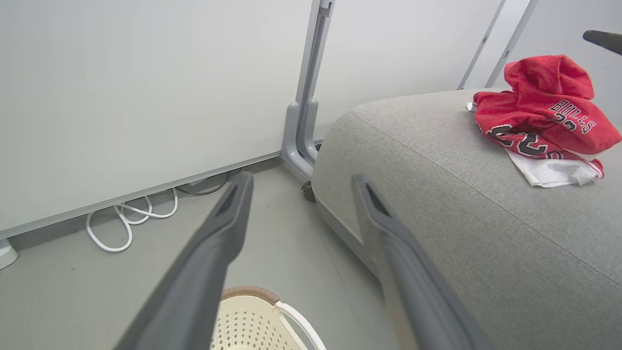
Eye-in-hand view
what's the real distance point (x=369, y=88) to point (x=213, y=166)
I need it in metres. A rough figure will do. Answer in JSON.
=> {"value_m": 0.60}
Given point (x=541, y=21) and point (x=255, y=132), return the one closer to the camera. Answer in JSON.
=> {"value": "point (x=255, y=132)"}
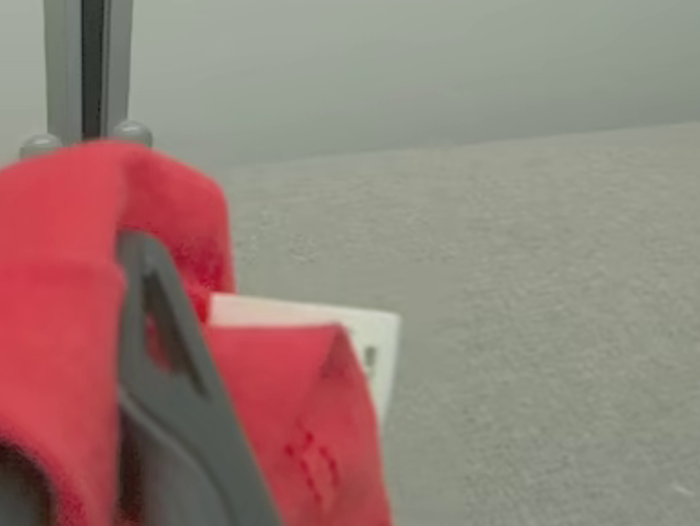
what's the real distance point (x=326, y=64) to point (x=695, y=210)
I need it in metres. A rough figure will do. Answer in JSON.
=> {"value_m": 0.37}
Given point (x=422, y=88) and point (x=695, y=210), return the one closer to the camera. Answer in JSON.
=> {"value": "point (x=695, y=210)"}
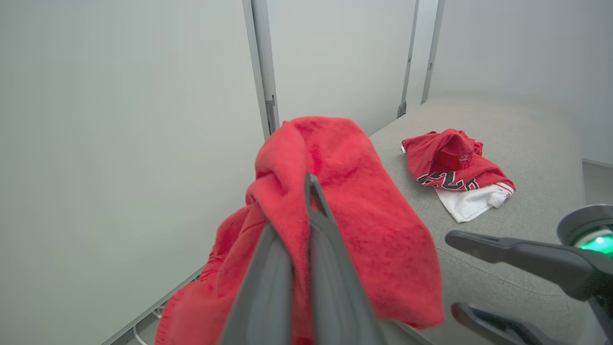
what's the real distance point (x=243, y=17) to point (x=101, y=301)
I need it in metres. A rough figure will do. Answer in JSON.
=> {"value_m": 0.74}
Given point (x=243, y=17) and point (x=281, y=185), return the one closer to the camera. Answer in JSON.
=> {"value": "point (x=281, y=185)"}
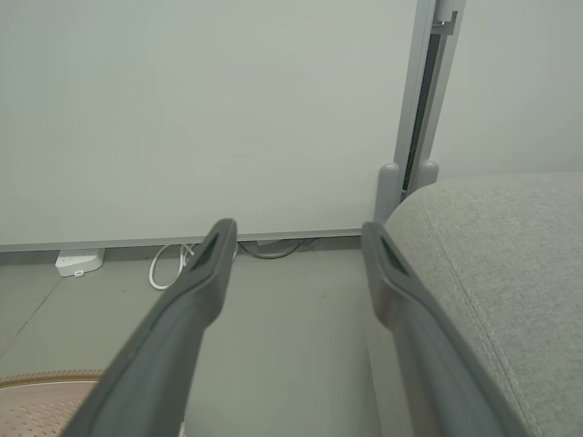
what's the real distance point (x=457, y=362) to point (x=551, y=200)
I need it in metres. A rough figure will do. Answer in JSON.
=> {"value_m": 0.32}
Given point (x=523, y=45) and point (x=551, y=200), return the one closer to the camera. Answer in JSON.
=> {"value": "point (x=551, y=200)"}
